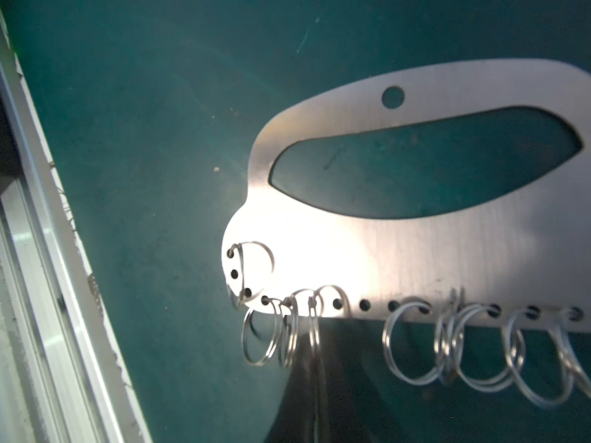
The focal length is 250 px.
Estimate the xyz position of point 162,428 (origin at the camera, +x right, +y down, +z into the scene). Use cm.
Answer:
(-6.5, 9.4, 13.4)

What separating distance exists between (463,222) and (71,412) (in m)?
0.225

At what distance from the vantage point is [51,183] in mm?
164

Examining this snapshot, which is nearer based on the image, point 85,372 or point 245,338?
point 245,338

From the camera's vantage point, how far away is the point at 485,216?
0.079m

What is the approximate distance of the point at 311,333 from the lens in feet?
0.331

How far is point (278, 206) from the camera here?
0.106m

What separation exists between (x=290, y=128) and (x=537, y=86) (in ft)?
0.282

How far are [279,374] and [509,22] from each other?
14.9 cm

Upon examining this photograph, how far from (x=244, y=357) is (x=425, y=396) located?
2.86 inches

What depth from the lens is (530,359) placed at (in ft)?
0.254

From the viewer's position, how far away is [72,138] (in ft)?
0.507

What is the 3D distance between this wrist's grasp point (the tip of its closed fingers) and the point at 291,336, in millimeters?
10

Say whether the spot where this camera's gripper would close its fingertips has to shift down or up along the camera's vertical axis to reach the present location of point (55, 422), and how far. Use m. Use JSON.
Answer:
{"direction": "down", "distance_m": 0.066}

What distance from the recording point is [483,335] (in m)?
0.082

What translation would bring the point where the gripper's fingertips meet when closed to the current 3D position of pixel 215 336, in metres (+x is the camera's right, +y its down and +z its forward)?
(-0.041, 0.006, 0.023)

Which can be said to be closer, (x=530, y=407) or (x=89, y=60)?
(x=530, y=407)

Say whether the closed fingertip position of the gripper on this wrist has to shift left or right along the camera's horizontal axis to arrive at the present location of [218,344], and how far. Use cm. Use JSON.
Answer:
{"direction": "left", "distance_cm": 4.0}

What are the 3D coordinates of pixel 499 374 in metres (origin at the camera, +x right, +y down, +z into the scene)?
(0.067, 0.047, 0.081)

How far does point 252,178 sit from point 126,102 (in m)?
0.089

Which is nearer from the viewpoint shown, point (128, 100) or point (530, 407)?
point (530, 407)

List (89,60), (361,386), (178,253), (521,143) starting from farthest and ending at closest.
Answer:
1. (89,60)
2. (178,253)
3. (361,386)
4. (521,143)

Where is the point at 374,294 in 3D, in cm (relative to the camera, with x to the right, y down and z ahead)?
(3.0, 2.5, 9.3)

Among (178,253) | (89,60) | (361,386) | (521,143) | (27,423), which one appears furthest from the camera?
(27,423)

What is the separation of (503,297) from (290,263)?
7.5 centimetres

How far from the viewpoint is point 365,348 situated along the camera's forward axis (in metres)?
0.096

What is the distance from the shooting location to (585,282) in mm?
71
